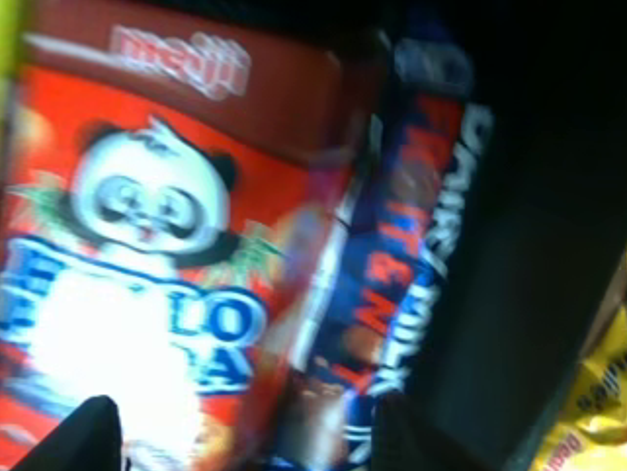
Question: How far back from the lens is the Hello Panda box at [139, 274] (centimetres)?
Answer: The Hello Panda box at [139, 274] sits about 12.9 cm away.

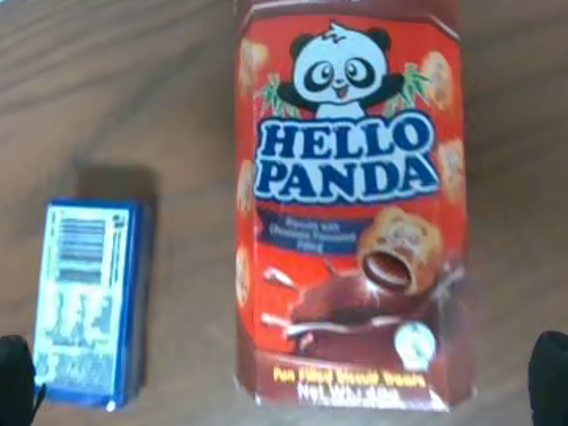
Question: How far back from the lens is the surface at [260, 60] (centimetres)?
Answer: The surface at [260, 60] sits about 17.1 cm away.

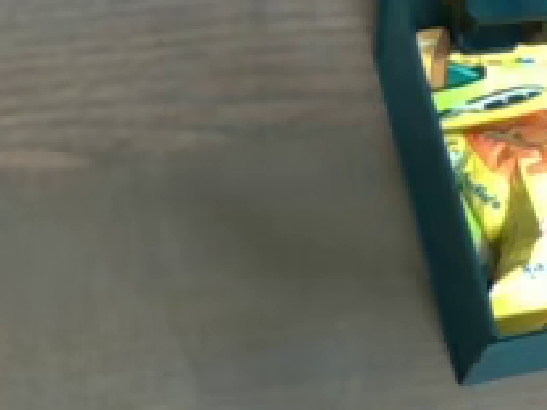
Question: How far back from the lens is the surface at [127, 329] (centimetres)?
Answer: The surface at [127, 329] sits about 40.8 cm away.

